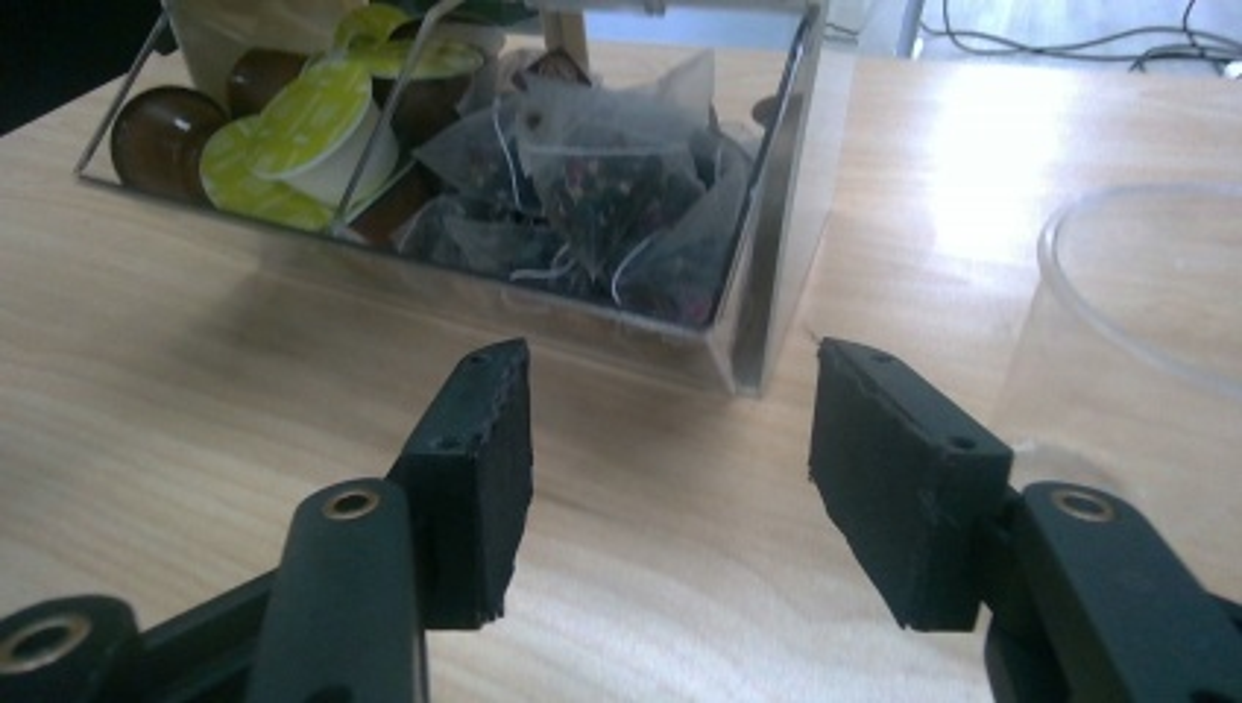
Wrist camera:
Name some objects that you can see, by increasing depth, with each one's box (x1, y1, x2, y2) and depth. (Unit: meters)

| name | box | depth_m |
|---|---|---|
| clear plastic cup | [990, 185, 1242, 562] | 0.132 |
| clear acrylic organizer | [76, 0, 852, 395] | 0.191 |
| brown coffee capsule | [352, 164, 439, 249] | 0.236 |
| brown coffee capsule | [375, 76, 472, 149] | 0.237 |
| brown coffee capsule | [111, 85, 228, 205] | 0.247 |
| brown coffee capsule | [226, 50, 308, 120] | 0.268 |
| black cable | [920, 0, 1242, 70] | 1.572 |

